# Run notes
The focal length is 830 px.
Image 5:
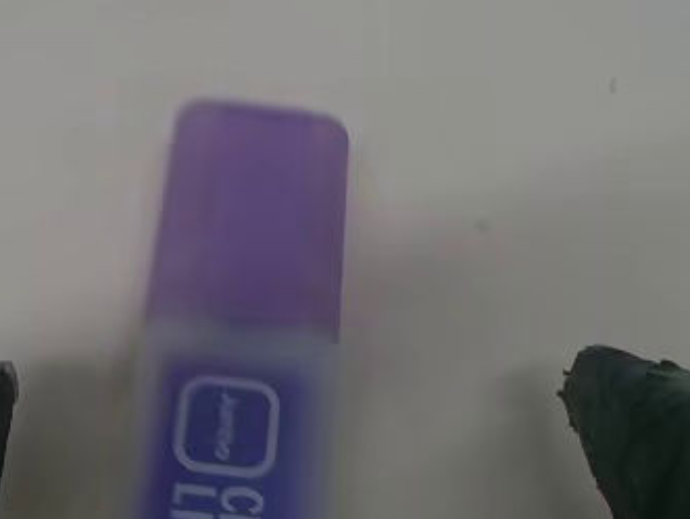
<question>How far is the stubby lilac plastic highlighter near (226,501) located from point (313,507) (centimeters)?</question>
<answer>1.0 centimeters</answer>
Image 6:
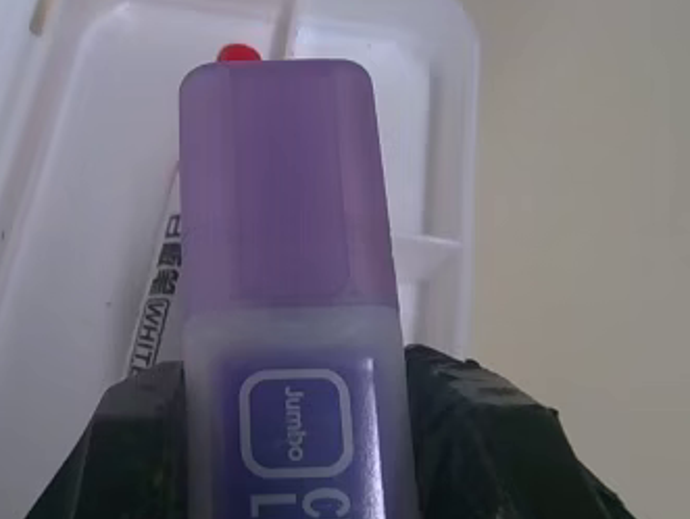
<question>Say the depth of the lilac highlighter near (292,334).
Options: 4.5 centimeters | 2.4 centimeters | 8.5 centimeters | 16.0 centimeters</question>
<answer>8.5 centimeters</answer>
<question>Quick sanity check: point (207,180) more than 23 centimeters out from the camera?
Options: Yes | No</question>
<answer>No</answer>
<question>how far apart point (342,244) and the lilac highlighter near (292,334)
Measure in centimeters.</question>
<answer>1.2 centimeters</answer>
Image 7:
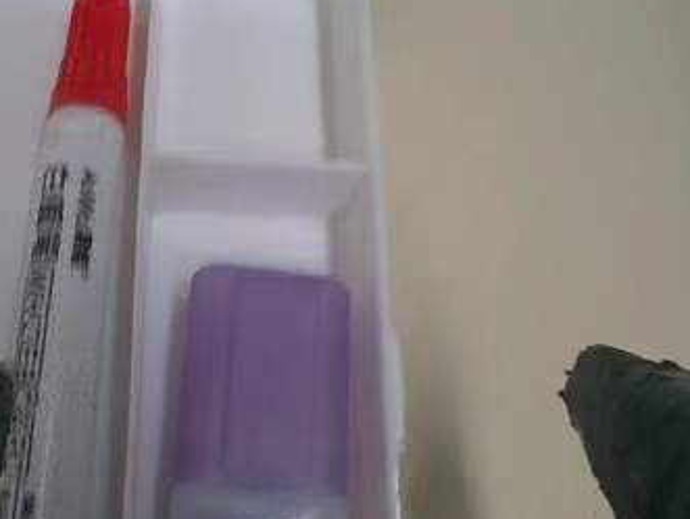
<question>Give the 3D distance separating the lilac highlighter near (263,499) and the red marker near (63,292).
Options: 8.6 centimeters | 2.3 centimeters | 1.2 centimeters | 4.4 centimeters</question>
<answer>4.4 centimeters</answer>
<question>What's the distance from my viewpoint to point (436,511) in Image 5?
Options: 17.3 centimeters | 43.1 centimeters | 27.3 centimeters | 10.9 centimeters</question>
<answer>10.9 centimeters</answer>
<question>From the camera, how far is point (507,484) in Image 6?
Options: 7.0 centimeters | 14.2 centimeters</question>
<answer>7.0 centimeters</answer>
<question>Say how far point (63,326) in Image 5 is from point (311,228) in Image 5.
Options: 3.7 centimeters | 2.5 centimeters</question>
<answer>3.7 centimeters</answer>
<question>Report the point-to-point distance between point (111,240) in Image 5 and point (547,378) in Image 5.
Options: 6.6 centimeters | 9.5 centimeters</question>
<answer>6.6 centimeters</answer>
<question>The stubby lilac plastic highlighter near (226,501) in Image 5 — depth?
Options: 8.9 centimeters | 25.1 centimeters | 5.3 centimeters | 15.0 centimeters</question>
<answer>8.9 centimeters</answer>
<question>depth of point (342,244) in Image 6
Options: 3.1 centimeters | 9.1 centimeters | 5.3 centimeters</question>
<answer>9.1 centimeters</answer>
